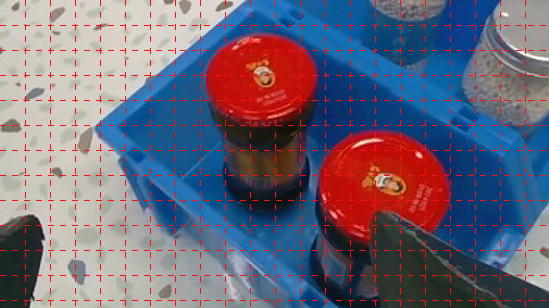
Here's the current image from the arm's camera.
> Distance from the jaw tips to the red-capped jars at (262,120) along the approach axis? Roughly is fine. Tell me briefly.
Roughly 0.13 m.
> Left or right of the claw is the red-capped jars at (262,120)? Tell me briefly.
From what I can see, right.
